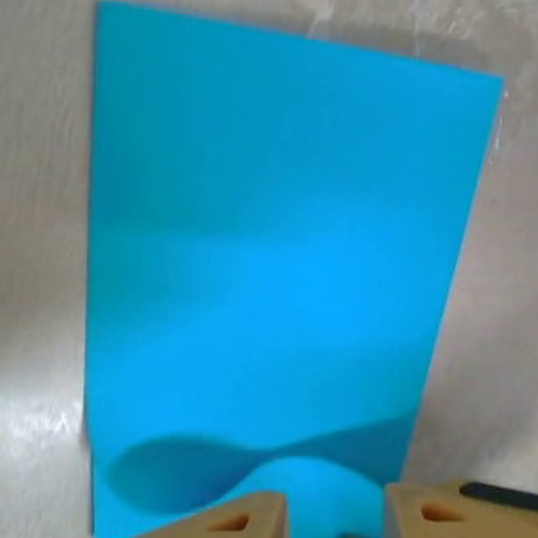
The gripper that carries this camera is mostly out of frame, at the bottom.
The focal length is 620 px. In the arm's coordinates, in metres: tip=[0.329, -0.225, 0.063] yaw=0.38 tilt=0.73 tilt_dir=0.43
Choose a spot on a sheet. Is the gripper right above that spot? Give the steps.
Sheet: at (284, 231)
Going straight down, the gripper lands at: (178, 385)
Offset right in the picture ≈ 0.026 m
Offset up in the picture ≈ 0.028 m
Picture right, in the arm's axes = (cos(yaw), sin(yaw)) = (cos(0.38), sin(0.38)) = (0.929, 0.371)
Picture up, in the arm's axes = (-sin(yaw), cos(yaw)) = (-0.371, 0.929)
Move = offset right * picture right + offset up * picture up = 0.026 * (0.929, 0.371) + 0.028 * (-0.371, 0.929) = (0.014, 0.036) m
Goal = tip + move = (0.329, -0.225) + (0.014, 0.036) = (0.343, -0.189) m
Length of the move = sqrt(0.014^2 + 0.036^2) = 0.039 m
Lined up (within 0.02 m)? 0.039 >= 0.02, so no
